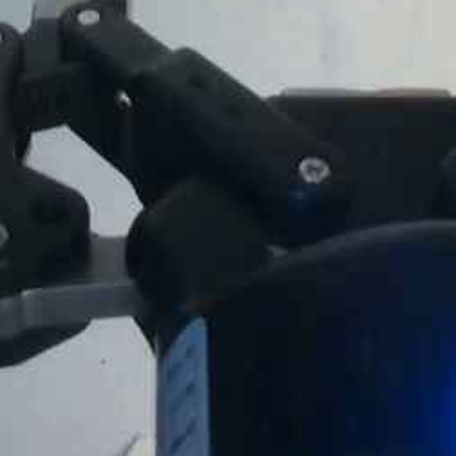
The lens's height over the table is 420 mm.
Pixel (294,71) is 0 mm above the table.
